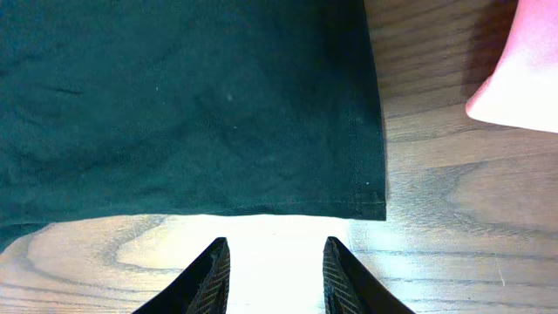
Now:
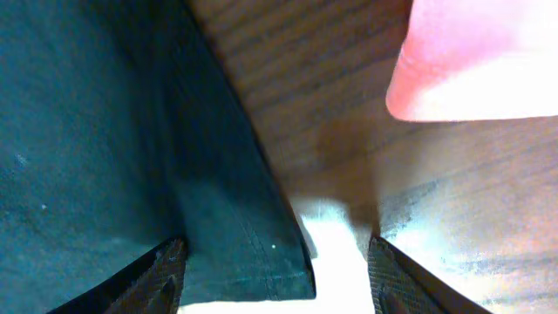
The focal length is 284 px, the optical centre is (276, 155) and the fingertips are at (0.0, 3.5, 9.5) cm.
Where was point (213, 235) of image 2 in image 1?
[331, 169]
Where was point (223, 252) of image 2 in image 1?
[332, 182]
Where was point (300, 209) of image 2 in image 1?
[390, 163]
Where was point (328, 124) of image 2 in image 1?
[424, 113]
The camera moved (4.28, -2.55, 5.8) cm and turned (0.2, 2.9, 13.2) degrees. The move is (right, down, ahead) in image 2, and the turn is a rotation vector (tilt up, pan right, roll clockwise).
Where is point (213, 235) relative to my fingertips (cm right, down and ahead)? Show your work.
Match in image 1: (331, 169)
Lens distortion: small
With the camera's turn undone = (331, 169) rotated by (-0.2, -2.9, -13.2) degrees = (318, 159)
Shift in x = 318 - 213 = 105 px
Pixels from centre = 318 - 276 = 42 px
Depth = (focal length * move right - pixels from centre * move ahead) / shift = (284 * 4.28 - 42 * 5.8) / 105 = (1215.52 - 243.6) / 105 = 971.92 / 105 = 9.3 cm
Right of the camera = (x - centre x) * depth / focal length = (213 - 276) * 9.3 / 284 = -2.1 cm
Down from the camera = (y - centre y) * depth / focal length = (235 - 155) * 9.3 / 284 = 2.6 cm
Offset = (right, down, depth) - fingertips = (-2.1, 2.6, 9.3) - (0.0, 3.5, 9.5) = (-2.1, -0.9, -0.2) cm
Is that point where the fingertips would close? maybe
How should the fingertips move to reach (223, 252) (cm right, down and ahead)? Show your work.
Match in image 1: (332, 182)
Lens distortion: small
With the camera's turn undone = (332, 182) rotated by (-0.2, -2.9, -13.2) degrees = (322, 171)
Shift in x = 322 - 223 = 99 px
Pixels from centre = 322 - 276 = 46 px
Depth = (focal length * move right - pixels from centre * move ahead) / shift = (284 * 4.28 - 46 * 5.8) / 99 = (1215.52 - 266.8) / 99 = 948.72 / 99 = 9.6 cm
Right of the camera = (x - centre x) * depth / focal length = (223 - 276) * 9.6 / 284 = -1.8 cm
Down from the camera = (y - centre y) * depth / focal length = (252 - 155) * 9.6 / 284 = 3.3 cm
Offset = (right, down, depth) - fingertips = (-1.8, 3.3, 9.6) - (0.0, 3.5, 9.5) = (-1.8, -0.2, 0.1) cm
Is that point where the fingertips would close? yes
